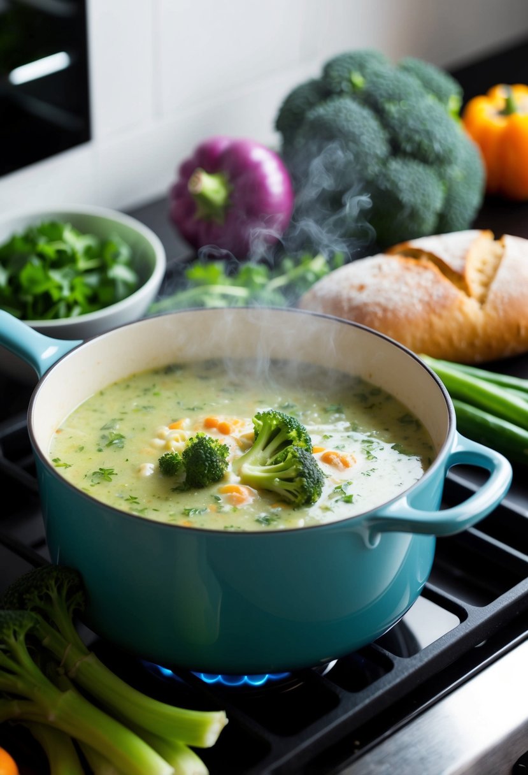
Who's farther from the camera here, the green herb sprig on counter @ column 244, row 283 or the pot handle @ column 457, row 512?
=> the green herb sprig on counter
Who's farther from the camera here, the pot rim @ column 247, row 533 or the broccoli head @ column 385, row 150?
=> the broccoli head
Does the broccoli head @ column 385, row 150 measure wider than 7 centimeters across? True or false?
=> true
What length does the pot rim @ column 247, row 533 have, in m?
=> 0.230 meters
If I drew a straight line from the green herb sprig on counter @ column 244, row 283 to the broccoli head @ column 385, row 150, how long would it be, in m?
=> 0.175 meters
